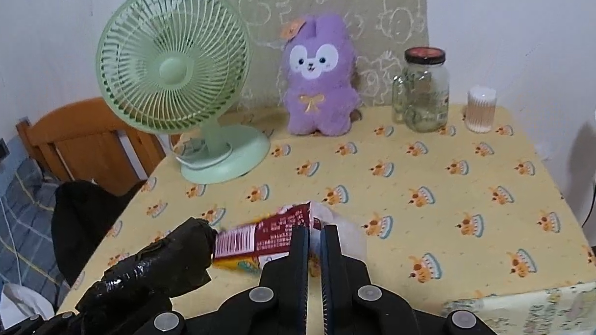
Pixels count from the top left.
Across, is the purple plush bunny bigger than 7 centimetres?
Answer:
yes
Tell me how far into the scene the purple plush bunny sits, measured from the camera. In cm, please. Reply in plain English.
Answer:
The depth is 50.8 centimetres.
